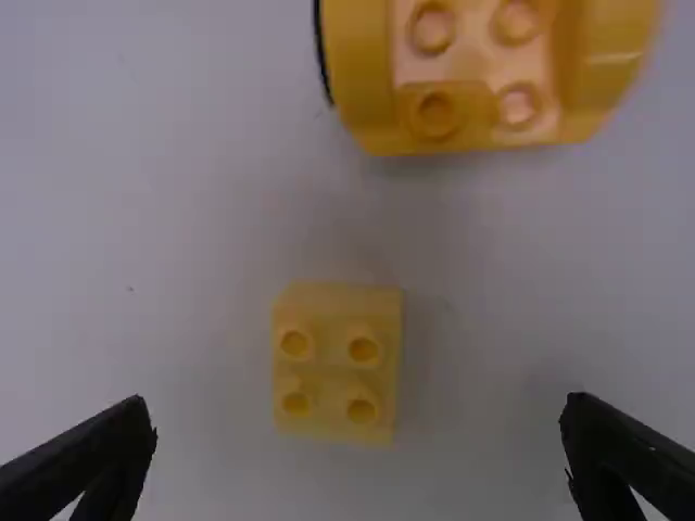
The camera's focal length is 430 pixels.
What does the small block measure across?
Approx. 1.2 inches.
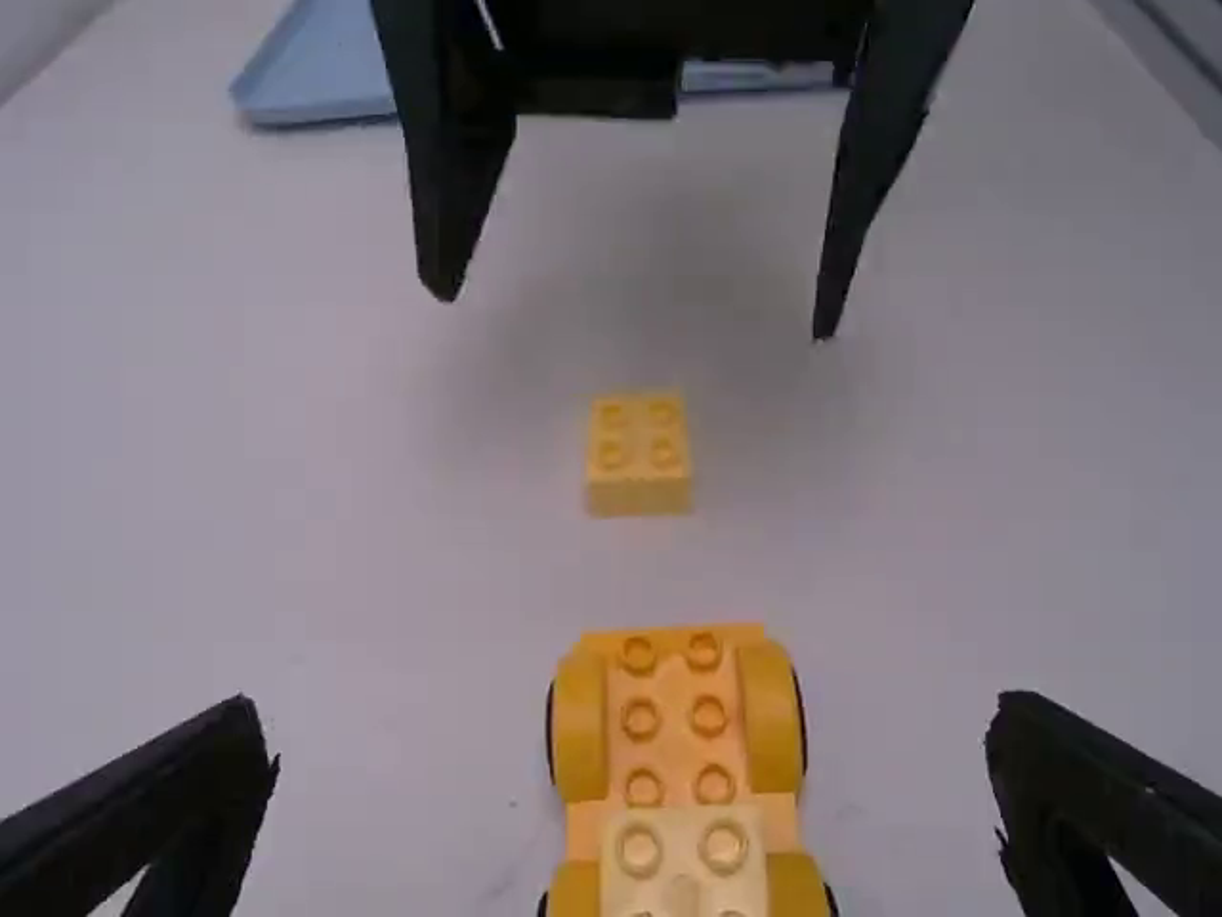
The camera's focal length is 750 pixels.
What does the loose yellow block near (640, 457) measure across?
Approx. 1.3 inches.
